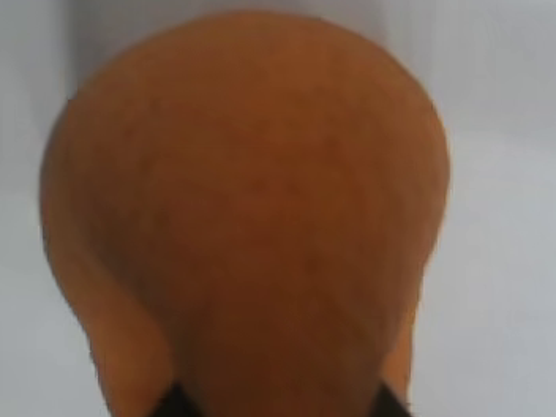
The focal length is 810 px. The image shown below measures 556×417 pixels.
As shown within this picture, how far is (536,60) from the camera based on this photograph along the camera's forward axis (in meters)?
0.12

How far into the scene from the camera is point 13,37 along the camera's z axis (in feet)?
0.41

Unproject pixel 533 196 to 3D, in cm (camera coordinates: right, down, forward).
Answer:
(4.2, -0.2, 13.2)

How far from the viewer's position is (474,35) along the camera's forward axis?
0.12 metres

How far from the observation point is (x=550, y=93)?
121mm

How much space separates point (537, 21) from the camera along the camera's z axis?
0.377ft

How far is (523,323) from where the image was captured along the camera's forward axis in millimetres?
147

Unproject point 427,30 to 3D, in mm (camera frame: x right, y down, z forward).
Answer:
(22, -26, 118)

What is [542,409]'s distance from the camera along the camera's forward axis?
0.16 meters

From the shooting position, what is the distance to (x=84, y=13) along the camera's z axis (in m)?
0.12

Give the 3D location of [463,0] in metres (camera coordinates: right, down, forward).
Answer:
(0.027, -0.030, 0.114)

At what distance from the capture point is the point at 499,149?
12.8 cm
